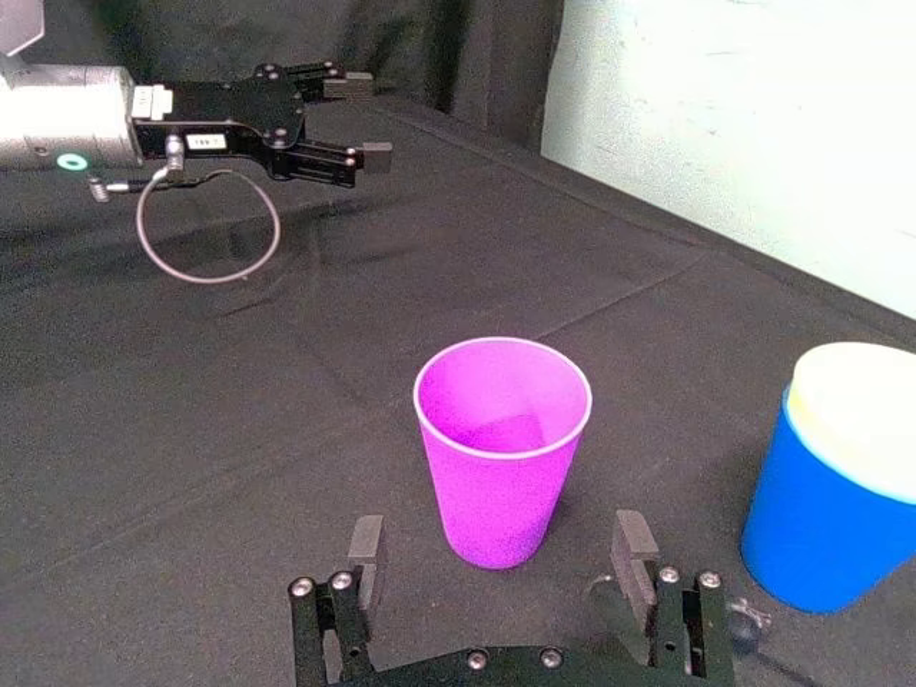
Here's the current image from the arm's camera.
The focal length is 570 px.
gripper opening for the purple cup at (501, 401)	55 millimetres
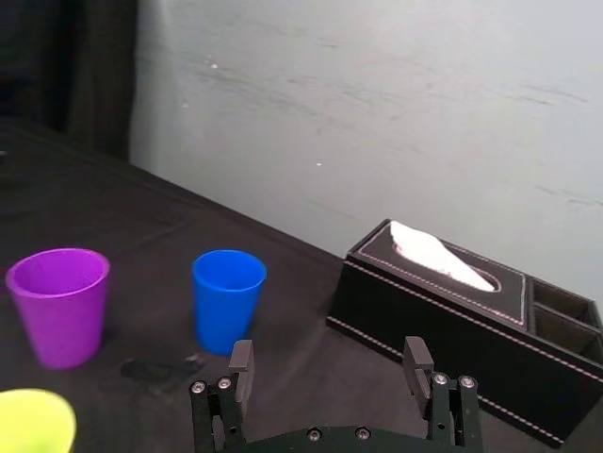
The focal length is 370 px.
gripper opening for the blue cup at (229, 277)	53 millimetres
